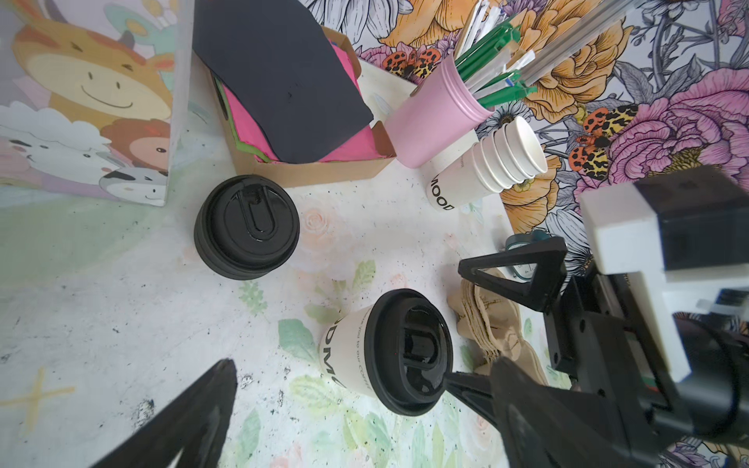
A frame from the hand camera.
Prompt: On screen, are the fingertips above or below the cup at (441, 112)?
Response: below

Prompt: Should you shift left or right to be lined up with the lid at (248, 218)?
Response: left

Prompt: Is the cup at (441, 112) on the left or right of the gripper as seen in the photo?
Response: right

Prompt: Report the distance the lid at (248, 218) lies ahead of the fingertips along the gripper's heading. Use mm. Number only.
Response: 141

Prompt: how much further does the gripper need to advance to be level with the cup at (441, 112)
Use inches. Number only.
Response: 14.4

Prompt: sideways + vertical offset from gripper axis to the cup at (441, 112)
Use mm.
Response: right: 114, up: 53

